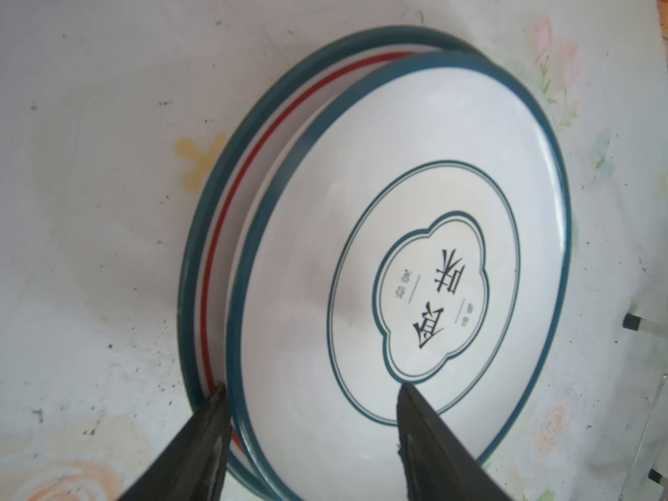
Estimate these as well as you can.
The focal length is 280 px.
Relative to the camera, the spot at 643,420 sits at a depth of 44.4 centimeters.
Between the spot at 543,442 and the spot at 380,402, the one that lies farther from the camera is the spot at 543,442.
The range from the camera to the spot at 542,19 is 18.6 centimeters.
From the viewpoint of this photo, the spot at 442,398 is 15.2 centimeters away.
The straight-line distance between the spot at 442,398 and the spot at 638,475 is 58.0 centimeters.
